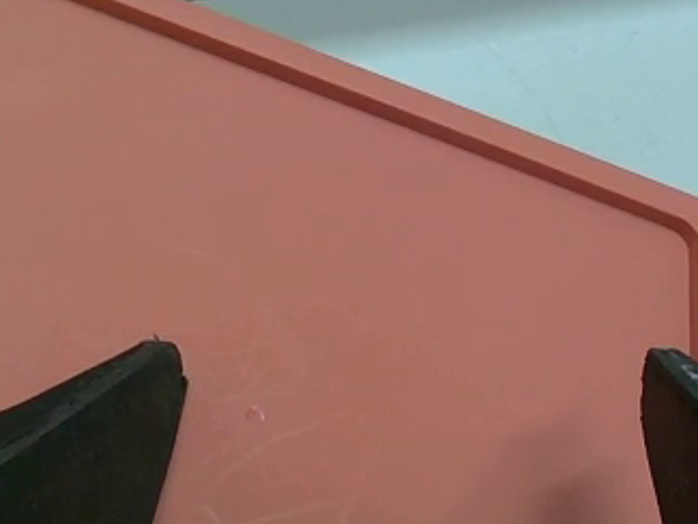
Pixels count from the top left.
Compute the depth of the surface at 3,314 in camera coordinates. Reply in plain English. 152 mm.
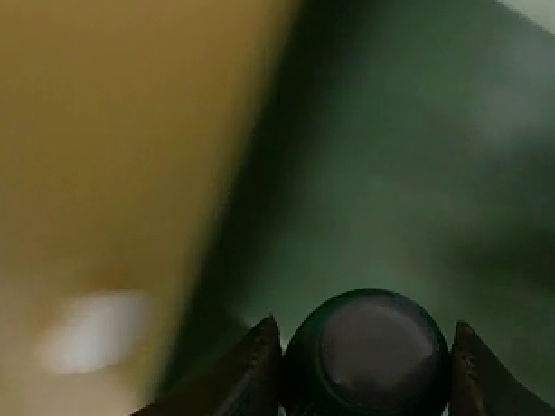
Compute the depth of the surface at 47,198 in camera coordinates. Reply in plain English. 124 mm.
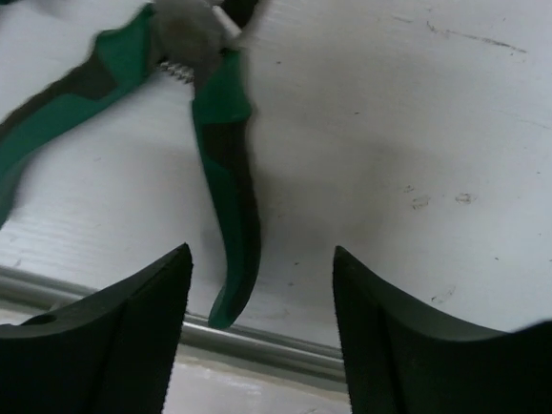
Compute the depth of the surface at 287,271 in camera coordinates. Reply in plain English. 166 mm.
